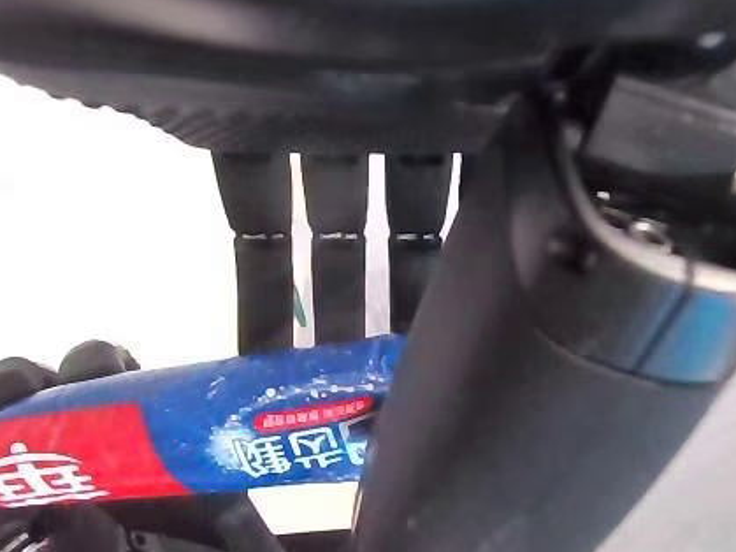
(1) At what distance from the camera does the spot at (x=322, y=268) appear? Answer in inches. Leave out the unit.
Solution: 6.1
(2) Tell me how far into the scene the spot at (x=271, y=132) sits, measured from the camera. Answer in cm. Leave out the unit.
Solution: 6.7
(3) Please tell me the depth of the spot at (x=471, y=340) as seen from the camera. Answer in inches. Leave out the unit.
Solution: 2.4
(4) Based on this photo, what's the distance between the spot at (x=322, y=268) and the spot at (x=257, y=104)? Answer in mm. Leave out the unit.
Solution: 96
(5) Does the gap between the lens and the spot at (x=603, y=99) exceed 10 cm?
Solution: nope
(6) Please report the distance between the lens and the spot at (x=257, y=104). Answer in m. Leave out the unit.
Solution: 0.060
